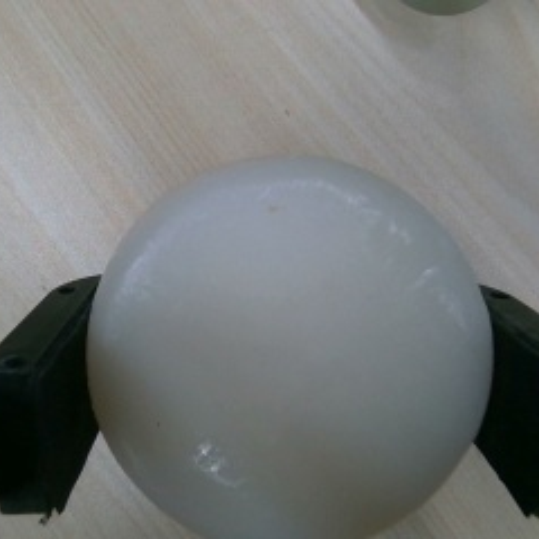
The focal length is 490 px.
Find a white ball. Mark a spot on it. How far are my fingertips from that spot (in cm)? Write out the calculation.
Where the fingertips would meet: pixel (264, 297), depth: about 11.2 cm
White ball: pixel (290, 331), depth: about 7.2 cm
Forward = object depth - fingertip depth = 7.2 - 11.2 = -4.0 cm
Right of the fingertips: about 0.1 cm
Down from the fingertips: about 0.3 cm
Straight-line distance = sqrt(forward^2 + right^2 + down^2) = sqrt((-4.0)^2 + 0.1^2 + 0.3^2) = 4.0 cm
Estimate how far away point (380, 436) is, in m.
0.073
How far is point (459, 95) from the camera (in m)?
0.144
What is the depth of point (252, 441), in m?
0.074
